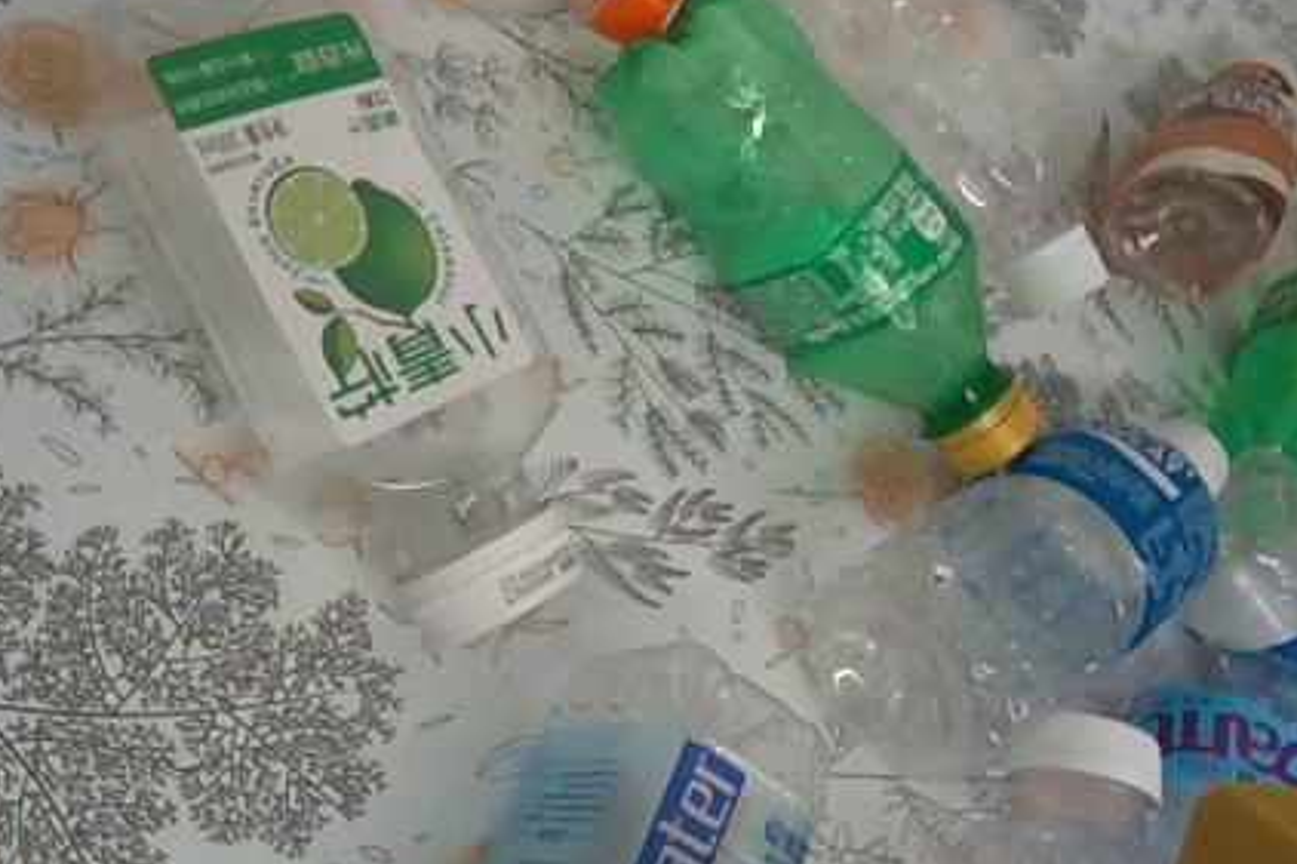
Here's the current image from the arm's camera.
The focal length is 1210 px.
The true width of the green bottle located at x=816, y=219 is 6.0 centimeters.
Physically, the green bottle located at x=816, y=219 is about 13.1 centimeters in length.
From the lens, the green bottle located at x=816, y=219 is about 32.3 centimeters away.
